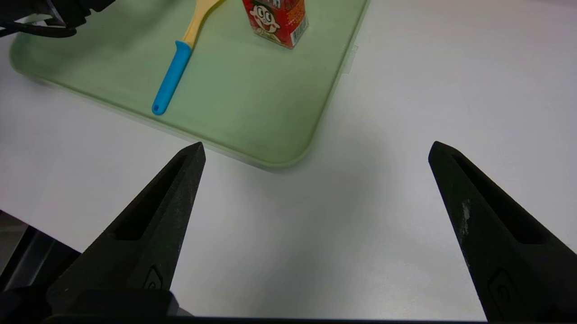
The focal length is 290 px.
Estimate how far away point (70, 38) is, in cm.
34.2
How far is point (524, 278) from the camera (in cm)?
6.6
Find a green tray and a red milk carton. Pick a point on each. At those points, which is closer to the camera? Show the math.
Green tray: at (249, 102), depth ≈ 28.3 cm
Red milk carton: at (277, 16), depth ≈ 24.8 cm
Depths: 24.8 < 28.3
Answer: red milk carton
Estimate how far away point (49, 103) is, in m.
0.328
